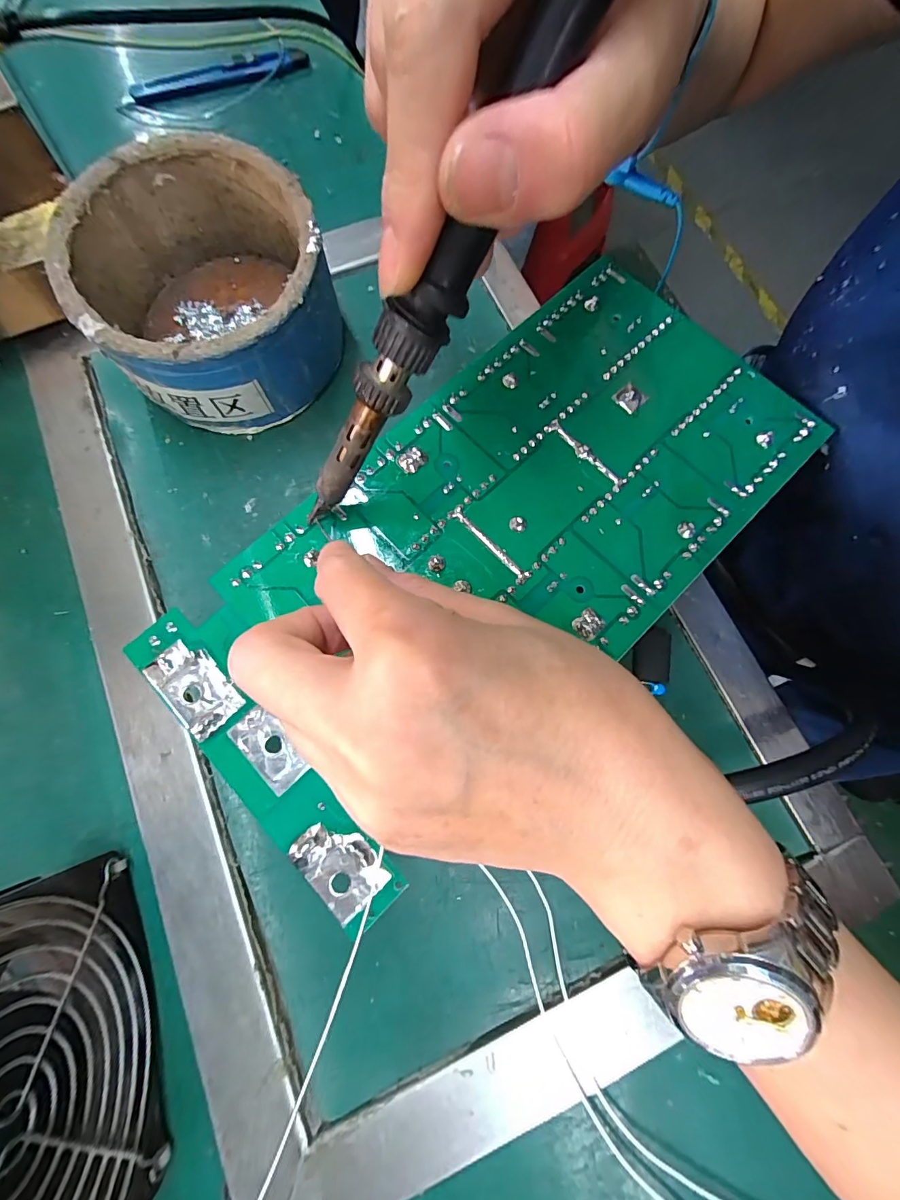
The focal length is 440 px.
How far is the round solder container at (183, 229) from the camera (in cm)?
23.3
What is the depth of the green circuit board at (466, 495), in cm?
18.7
